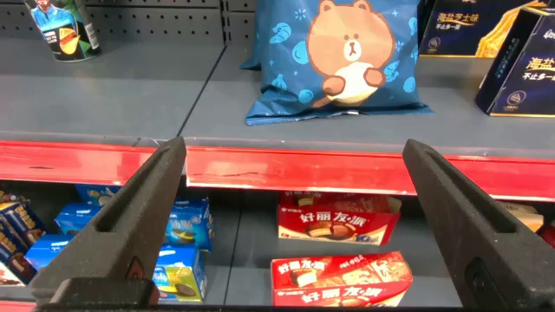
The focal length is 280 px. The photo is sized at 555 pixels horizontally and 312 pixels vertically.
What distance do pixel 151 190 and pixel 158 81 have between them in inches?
13.35

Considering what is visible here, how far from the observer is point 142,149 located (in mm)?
279

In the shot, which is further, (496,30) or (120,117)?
(496,30)

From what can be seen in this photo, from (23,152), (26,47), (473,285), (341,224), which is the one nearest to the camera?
(473,285)

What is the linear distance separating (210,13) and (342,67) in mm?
295

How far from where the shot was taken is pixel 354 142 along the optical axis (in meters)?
0.290

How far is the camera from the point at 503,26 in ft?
1.625

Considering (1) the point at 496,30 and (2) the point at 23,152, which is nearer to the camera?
(2) the point at 23,152

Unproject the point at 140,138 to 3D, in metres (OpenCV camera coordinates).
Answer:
(-0.138, -0.017, 0.285)

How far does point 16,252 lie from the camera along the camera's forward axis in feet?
1.887

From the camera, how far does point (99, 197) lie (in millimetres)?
642

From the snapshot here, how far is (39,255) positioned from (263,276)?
0.424 metres

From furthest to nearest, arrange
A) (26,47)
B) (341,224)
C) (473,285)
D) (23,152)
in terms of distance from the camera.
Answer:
(341,224) > (26,47) > (23,152) > (473,285)

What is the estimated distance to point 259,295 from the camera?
59.3 cm

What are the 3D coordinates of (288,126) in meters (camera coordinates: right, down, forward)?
(0.012, -0.031, 0.313)

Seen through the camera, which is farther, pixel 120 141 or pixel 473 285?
pixel 120 141

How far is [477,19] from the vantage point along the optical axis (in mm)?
486

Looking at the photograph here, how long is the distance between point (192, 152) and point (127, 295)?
0.232 meters

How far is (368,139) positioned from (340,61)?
0.282 ft

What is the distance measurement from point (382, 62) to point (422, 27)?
0.870 ft

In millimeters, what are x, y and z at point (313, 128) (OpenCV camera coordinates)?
(40, -29, 310)

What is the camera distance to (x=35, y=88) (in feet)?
1.176

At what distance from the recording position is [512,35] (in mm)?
305
